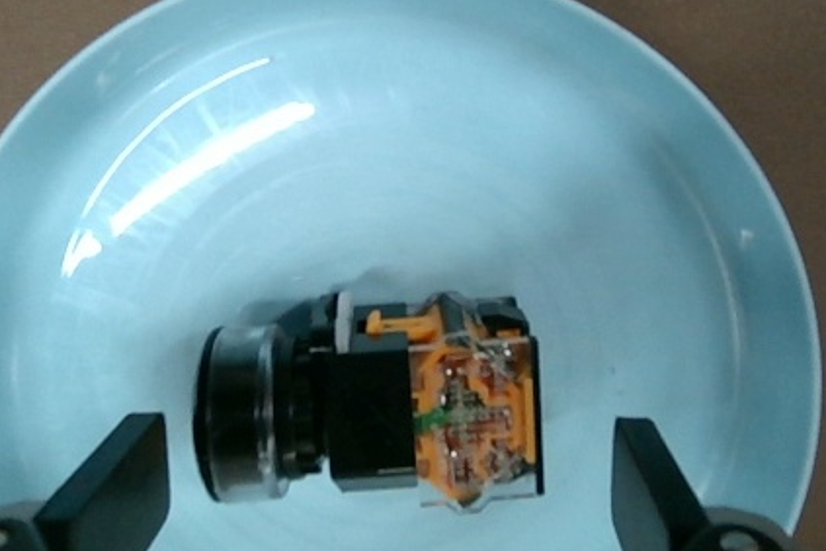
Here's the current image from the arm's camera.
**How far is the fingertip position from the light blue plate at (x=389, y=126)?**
about 0.072 m

